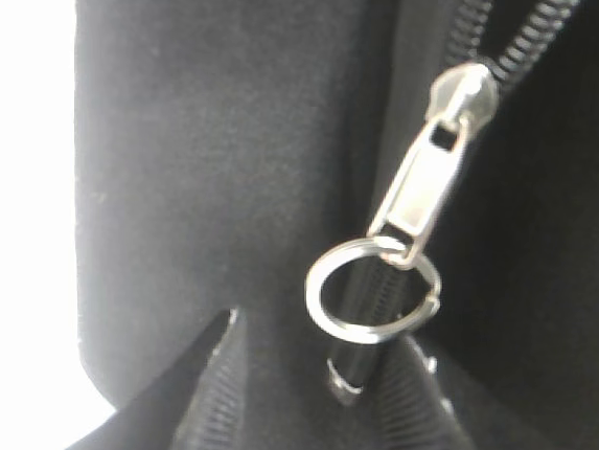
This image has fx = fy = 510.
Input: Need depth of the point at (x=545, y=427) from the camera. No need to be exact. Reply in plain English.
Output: The point at (x=545, y=427) appears at a camera distance of 10 centimetres.
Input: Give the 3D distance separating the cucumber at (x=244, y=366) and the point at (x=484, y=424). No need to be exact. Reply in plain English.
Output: I can't spot any cucumber.
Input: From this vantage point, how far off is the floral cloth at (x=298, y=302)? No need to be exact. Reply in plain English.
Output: This image doesn't seem to have a floral cloth in it.
